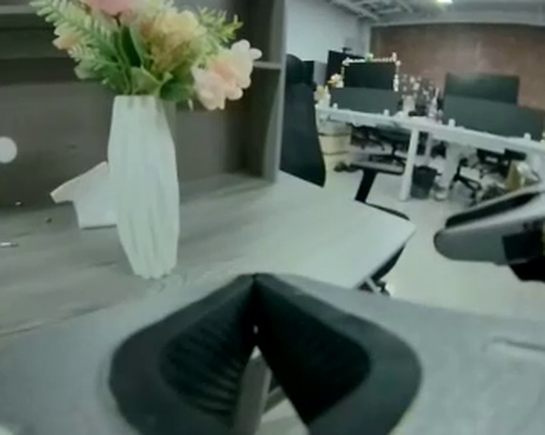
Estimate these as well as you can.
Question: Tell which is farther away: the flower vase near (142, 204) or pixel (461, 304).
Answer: pixel (461, 304)

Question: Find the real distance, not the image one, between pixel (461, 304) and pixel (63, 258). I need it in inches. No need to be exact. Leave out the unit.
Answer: 63

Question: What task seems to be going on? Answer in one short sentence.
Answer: A gripper is being used near a desk with flowers on it, though the exact task isn't clear.

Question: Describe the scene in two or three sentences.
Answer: A dark gripper is in the foreground, facing a desk with a vase of flowers on it. Behind the desk is an office with chairs, long white desks and dark monitors or panels. A brick wall is visible at the back.

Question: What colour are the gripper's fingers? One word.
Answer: Black

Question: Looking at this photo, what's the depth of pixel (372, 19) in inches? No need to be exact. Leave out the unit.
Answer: 153

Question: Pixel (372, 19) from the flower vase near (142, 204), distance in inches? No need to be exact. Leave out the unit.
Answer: 224

